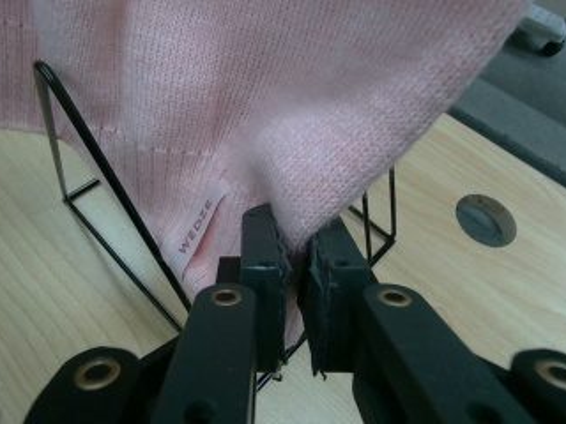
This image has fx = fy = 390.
The distance between the lens and the small white label at (200, 227) is 13cm.
The camera is separated from the spot at (428, 225) by 31cm.
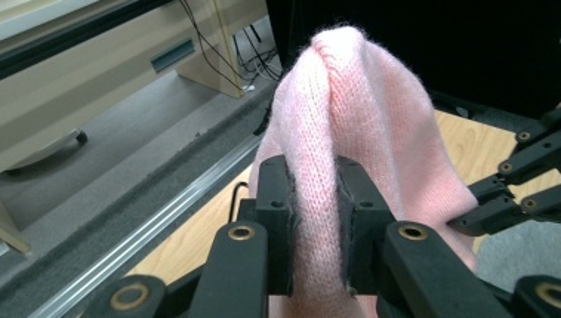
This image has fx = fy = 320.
The distance between the lens and the spot at (70, 213) is 129cm.
The camera is separated from the pink knit at (317, 201) by 9cm.
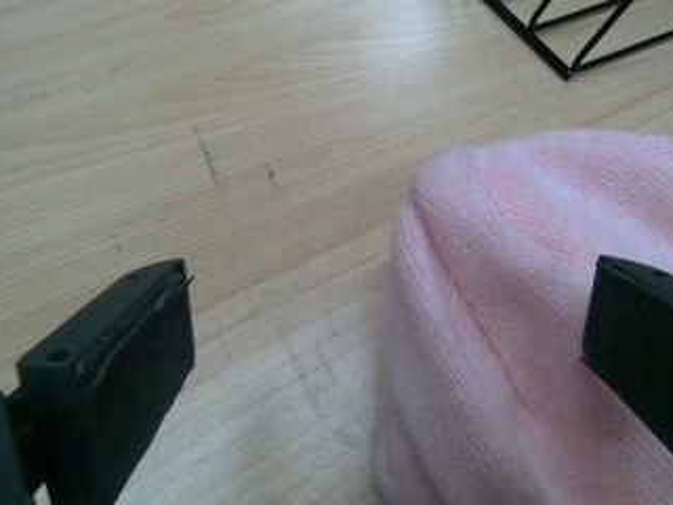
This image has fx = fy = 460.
The distance between the lens and the spot at (70, 85) is 21cm.
The camera is separated from the spot at (663, 341) by 7cm.
